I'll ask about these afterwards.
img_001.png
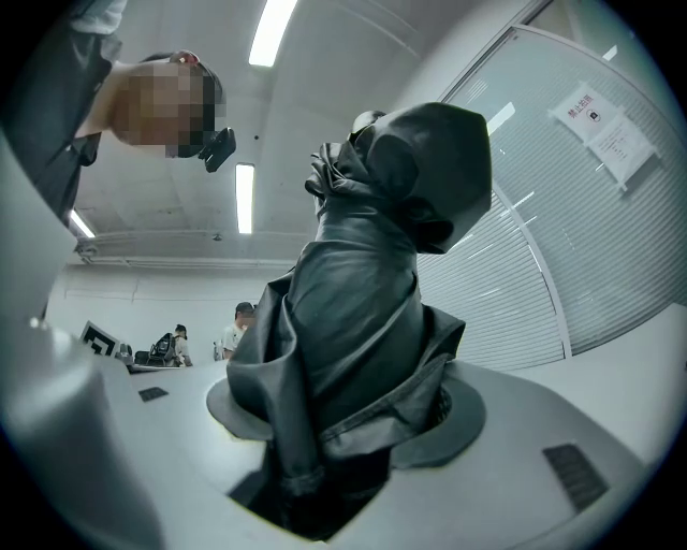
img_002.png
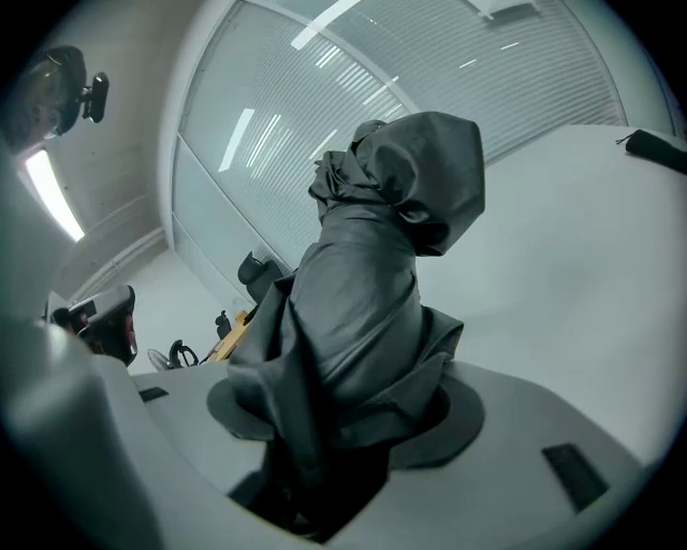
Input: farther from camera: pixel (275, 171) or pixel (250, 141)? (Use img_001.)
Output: I'd go with pixel (275, 171).
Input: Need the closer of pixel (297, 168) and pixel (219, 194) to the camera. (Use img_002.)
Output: It's pixel (297, 168).
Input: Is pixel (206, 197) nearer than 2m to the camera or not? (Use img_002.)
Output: yes
